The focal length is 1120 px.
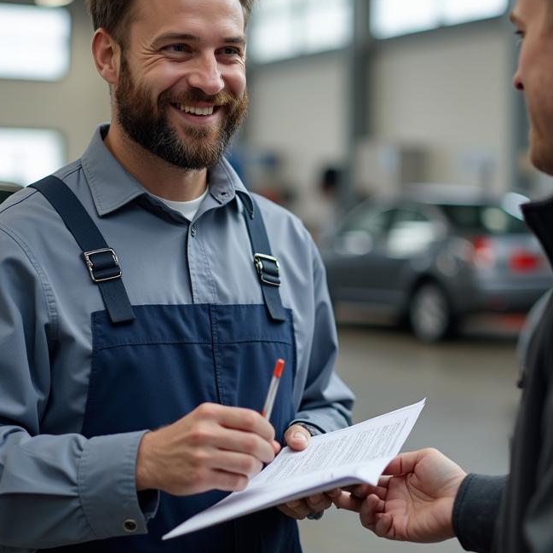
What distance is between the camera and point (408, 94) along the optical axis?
20.0 meters

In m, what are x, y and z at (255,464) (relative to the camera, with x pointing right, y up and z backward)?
(-0.03, -0.27, -1.62)

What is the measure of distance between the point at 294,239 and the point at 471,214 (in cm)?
971

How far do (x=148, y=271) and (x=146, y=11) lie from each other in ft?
1.61

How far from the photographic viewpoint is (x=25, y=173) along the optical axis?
87.4ft

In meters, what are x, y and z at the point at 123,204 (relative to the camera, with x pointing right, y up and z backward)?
(-0.27, 0.13, -2.00)

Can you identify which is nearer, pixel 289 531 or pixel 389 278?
pixel 289 531

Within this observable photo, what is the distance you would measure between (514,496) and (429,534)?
60 centimetres

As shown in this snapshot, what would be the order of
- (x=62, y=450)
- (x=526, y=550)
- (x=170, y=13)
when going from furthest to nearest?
1. (x=170, y=13)
2. (x=62, y=450)
3. (x=526, y=550)

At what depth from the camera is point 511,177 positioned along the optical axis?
1705cm

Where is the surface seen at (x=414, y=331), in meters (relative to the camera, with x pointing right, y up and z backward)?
(1.48, -0.59, -12.05)

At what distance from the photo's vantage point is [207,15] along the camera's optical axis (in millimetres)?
2077

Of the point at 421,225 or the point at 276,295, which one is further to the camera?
the point at 421,225

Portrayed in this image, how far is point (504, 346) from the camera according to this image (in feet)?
37.7

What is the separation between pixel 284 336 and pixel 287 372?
0.24 ft

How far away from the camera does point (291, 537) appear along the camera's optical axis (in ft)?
6.86

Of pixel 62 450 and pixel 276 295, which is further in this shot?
pixel 276 295

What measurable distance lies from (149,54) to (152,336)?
0.54 meters

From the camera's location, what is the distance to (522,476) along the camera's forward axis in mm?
1230

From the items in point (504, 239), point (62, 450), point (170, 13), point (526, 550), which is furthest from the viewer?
point (504, 239)

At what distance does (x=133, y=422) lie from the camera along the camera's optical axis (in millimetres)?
1879

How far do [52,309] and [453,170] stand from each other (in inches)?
689

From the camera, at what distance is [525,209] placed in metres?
1.31
